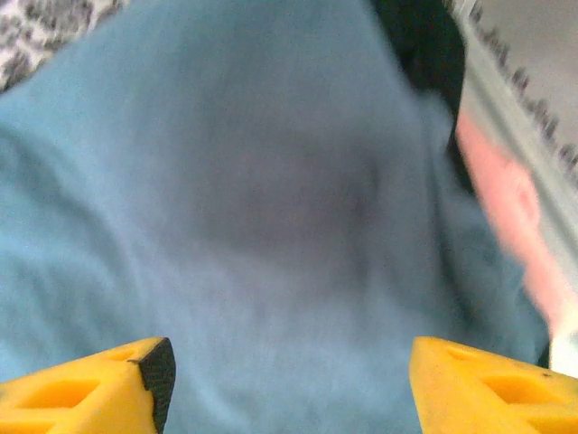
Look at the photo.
Operator: how far away is the point at (358, 100) from the point at (555, 288)
Use centimeters. Digits only.
Robot: 13
Operator: how far away is the point at (317, 248) from the camera in this shot
Use centimeters. Digits only.
Robot: 16
Operator: distance the blue t-shirt at (272, 200) and the point at (471, 226)
Use centimeters. Digits only.
Robot: 8
Operator: Tell me the distance between the camera and the blue t-shirt at (272, 200). Use centimeters. Digits only.
Robot: 16
